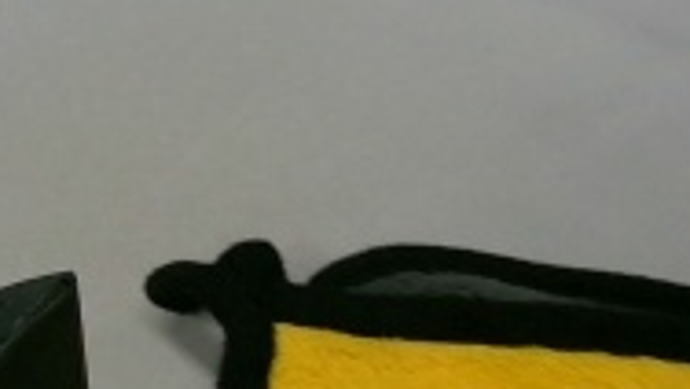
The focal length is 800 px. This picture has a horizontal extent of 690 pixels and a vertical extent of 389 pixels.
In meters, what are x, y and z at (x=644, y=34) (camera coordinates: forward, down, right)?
(0.226, -0.044, 0.084)

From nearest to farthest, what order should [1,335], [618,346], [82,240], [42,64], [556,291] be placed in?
1. [1,335]
2. [618,346]
3. [556,291]
4. [82,240]
5. [42,64]

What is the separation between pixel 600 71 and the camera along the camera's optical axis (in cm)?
22.0

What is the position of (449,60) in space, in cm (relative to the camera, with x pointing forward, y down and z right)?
(23.1, -3.8, 3.0)

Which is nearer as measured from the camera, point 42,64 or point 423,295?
point 423,295

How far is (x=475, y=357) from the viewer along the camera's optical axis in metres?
0.154

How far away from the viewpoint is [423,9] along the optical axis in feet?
0.809

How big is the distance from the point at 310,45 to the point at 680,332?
0.455 ft

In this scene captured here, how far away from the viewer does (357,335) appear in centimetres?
16.3

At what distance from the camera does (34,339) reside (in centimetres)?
7.9

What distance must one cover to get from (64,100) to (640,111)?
16.5 centimetres

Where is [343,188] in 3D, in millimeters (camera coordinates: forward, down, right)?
(206, -1, 0)

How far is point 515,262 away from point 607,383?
43mm

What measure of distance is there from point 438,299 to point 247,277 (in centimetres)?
4.9

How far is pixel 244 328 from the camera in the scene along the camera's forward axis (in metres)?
0.172

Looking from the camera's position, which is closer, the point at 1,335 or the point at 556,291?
the point at 1,335

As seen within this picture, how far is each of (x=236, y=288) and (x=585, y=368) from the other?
0.259 feet

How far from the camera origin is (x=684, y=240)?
0.182 meters

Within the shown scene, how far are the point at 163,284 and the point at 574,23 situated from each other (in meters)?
0.137

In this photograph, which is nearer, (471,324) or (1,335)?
(1,335)

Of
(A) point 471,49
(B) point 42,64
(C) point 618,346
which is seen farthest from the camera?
(B) point 42,64

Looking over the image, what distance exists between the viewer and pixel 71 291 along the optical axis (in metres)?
0.087

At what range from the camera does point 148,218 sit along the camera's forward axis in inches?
8.22
